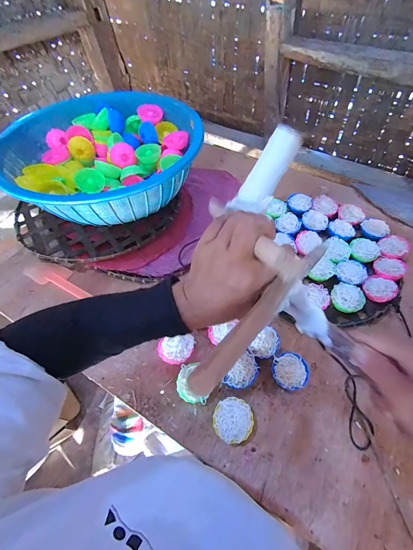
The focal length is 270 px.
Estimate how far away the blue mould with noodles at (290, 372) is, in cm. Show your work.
Edge pixels: (290, 352), (290, 391)
True span ~ 6.9 cm
Span in the image = 391 - 352 = 39 px
Distance from the camera = focal length * true span / span in the image = 270 * 6.9 / 39 = 47.8 cm
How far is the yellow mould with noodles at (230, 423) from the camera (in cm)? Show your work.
Edge pixels: (233, 396), (233, 445)
True span ~ 7.7 cm
Span in the image = 445 - 396 = 49 px
Distance from the camera = focal length * true span / span in the image = 270 * 7.7 / 49 = 42.4 cm
